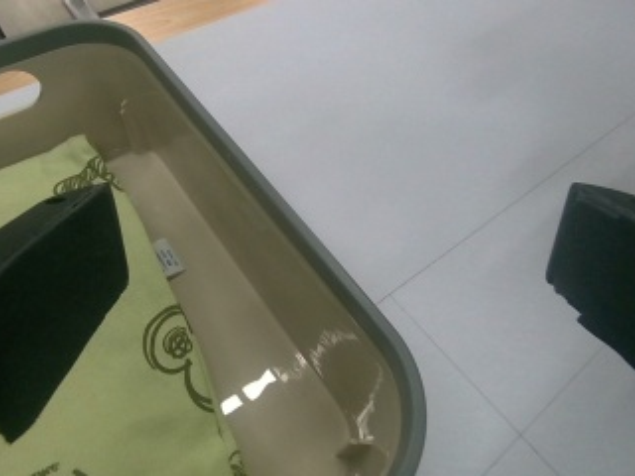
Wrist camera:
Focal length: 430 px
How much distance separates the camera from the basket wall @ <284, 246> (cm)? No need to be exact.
17 centimetres
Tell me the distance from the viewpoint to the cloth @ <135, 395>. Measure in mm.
175 millimetres
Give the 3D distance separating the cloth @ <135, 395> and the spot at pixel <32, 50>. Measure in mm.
185 millimetres
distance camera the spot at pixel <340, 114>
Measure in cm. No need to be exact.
33 centimetres
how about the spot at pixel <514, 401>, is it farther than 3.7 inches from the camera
Yes
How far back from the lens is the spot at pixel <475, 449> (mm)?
202 millimetres
